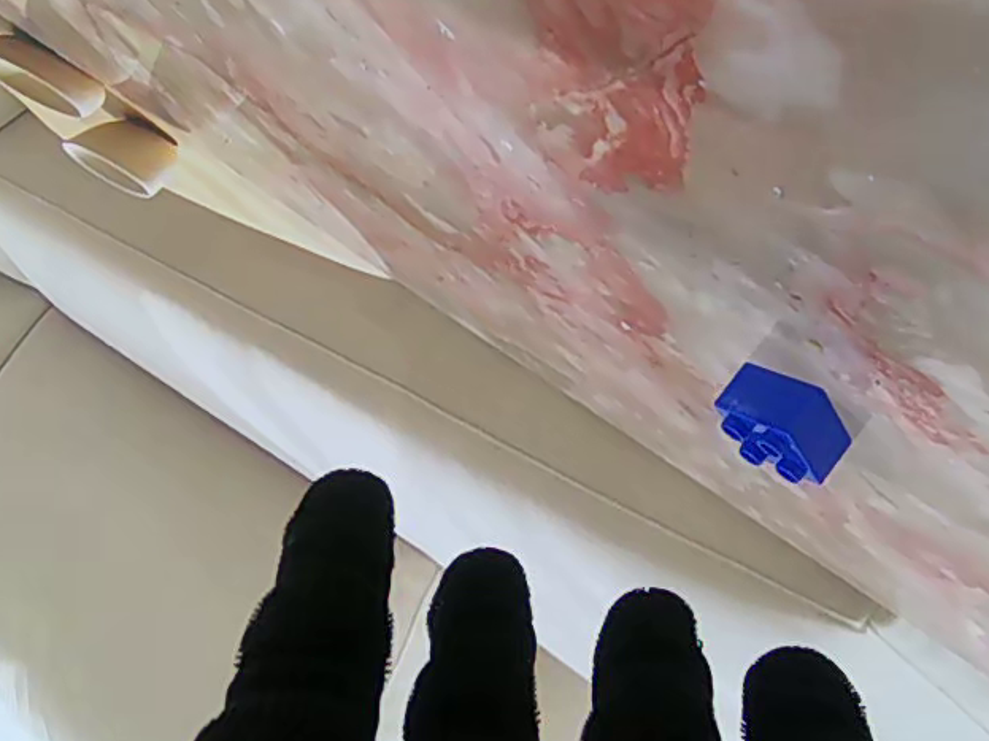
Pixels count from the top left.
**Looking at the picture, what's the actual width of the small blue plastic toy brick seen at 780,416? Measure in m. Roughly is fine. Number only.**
0.03

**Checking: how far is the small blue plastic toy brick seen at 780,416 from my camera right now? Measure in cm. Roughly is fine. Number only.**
27

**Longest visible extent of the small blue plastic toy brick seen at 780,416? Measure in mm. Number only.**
42

